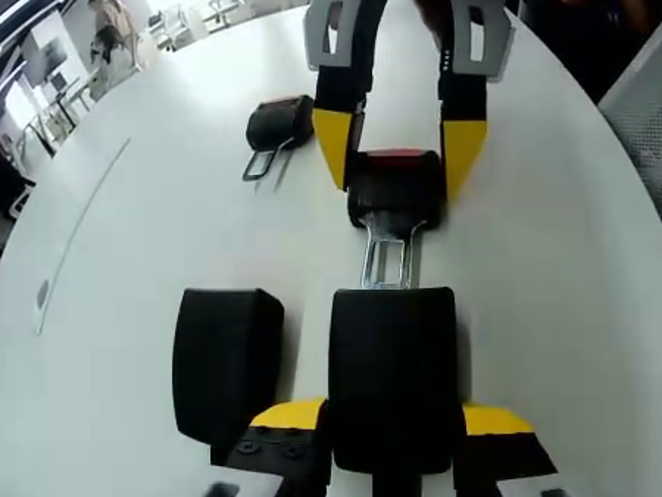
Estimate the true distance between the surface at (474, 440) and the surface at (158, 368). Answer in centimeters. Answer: about 17.5 cm
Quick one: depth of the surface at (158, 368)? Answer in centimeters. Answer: about 16.1 cm
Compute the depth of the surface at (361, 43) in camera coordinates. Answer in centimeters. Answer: about 12.8 cm
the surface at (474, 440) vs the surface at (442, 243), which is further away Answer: the surface at (442, 243)
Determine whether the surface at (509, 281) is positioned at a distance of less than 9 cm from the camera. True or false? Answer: false
